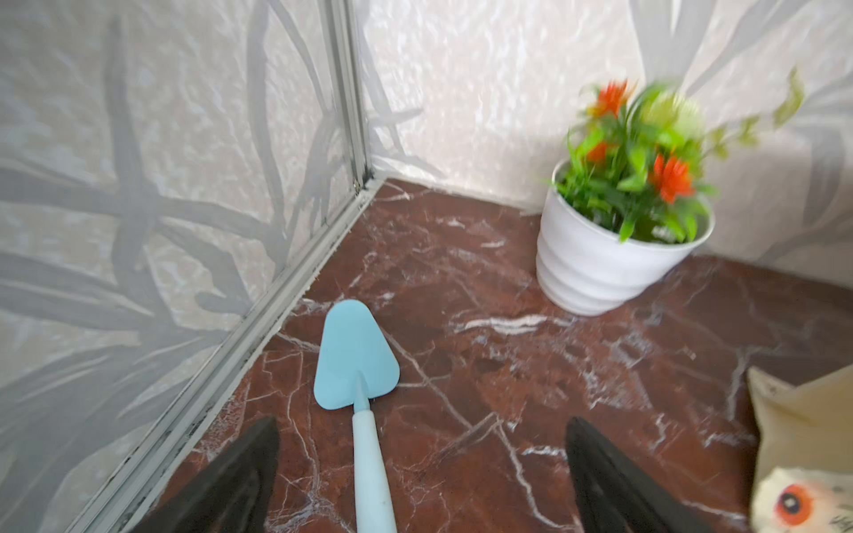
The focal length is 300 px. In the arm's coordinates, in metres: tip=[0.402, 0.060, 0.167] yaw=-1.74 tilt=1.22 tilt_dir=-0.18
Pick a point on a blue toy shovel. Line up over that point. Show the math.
Blue toy shovel: pixel (354, 355)
Spot straight below the gripper: (416, 506)
Offset right in the image ≈ -0.059 m
Offset up in the image ≈ 0.101 m
Image right, in the arm's axes = (cos(yaw), sin(yaw)) = (cos(-1.74), sin(-1.74)) = (-0.168, -0.986)
Image up, in the arm's axes = (-sin(yaw), cos(yaw)) = (0.986, -0.168)
Move = offset right × image right + offset up × image up = -0.059 × (-0.168, -0.986) + 0.101 × (0.986, -0.168) = (0.109, 0.041) m
Target = tip + move = (0.402, 0.060) + (0.109, 0.041) = (0.511, 0.101) m
Distance to move = √(0.109² + 0.041²) = 0.116 m
Already lined up (within 0.02 m)? 0.116 ≥ 0.02, so no
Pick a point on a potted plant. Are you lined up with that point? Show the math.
Potted plant: pixel (618, 221)
Spot straight below the gripper: (416, 506)
Offset right in the image ≈ 0.153 m
Offset up in the image ≈ 0.155 m
Image right, in the arm's axes = (cos(yaw), sin(yaw)) = (cos(-1.74), sin(-1.74)) = (-0.168, -0.986)
Image up, in the arm's axes = (-sin(yaw), cos(yaw)) = (0.986, -0.168)
Move = offset right × image right + offset up × image up = 0.153 × (-0.168, -0.986) + 0.155 × (0.986, -0.168) = (0.127, -0.177) m
Target = tip + move = (0.402, 0.060) + (0.127, -0.177) = (0.529, -0.117) m
Distance to move = √(0.127² + (-0.177)²) = 0.218 m
Lined up (within 0.02 m)? 0.218 ≥ 0.02, so no
